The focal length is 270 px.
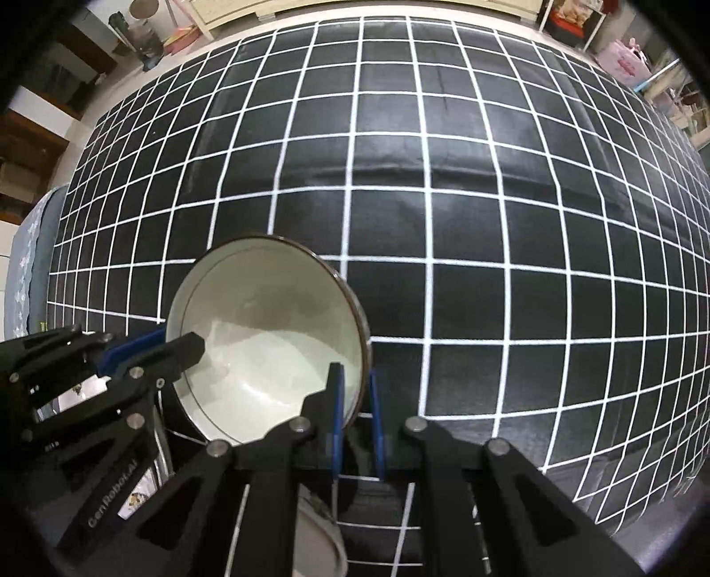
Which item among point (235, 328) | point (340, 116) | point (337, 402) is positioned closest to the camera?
point (337, 402)

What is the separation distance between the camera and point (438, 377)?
6.27 inches

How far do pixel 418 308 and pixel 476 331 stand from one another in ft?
0.134

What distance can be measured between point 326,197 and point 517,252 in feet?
0.445

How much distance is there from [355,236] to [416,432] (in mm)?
129

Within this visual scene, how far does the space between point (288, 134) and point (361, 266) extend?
0.125 metres

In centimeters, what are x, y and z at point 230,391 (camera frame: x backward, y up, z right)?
(-13.2, -5.0, -7.1)

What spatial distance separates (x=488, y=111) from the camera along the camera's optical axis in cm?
16.6

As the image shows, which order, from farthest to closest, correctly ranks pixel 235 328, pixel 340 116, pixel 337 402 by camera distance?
pixel 340 116 → pixel 235 328 → pixel 337 402

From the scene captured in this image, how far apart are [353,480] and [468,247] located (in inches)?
6.97

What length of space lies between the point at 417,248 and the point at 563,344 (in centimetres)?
12.8

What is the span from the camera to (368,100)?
0.176 m

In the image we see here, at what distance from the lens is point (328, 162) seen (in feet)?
0.572

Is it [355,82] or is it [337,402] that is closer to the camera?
[337,402]

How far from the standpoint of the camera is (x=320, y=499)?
159 millimetres

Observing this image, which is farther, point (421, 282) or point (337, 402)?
point (421, 282)

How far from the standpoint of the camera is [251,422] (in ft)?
0.428

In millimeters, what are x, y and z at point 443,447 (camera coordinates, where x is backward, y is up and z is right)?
(-63, -39, 23)

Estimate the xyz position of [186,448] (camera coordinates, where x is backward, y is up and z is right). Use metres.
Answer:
(-0.173, -0.125, -0.146)

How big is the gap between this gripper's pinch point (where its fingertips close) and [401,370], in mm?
42

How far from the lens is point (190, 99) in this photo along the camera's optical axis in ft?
0.656

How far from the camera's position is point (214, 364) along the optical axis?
0.441 ft

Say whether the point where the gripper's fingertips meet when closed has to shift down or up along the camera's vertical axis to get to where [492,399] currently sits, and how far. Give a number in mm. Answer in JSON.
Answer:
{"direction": "down", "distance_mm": 28}

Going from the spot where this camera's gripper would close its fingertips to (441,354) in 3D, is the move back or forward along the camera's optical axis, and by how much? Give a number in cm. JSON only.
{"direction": "forward", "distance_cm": 3.1}

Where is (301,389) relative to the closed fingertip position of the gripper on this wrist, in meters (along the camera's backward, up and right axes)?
(-0.013, -0.012, -0.032)

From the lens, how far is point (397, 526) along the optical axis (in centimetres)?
15.4

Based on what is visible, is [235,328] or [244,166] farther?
[244,166]
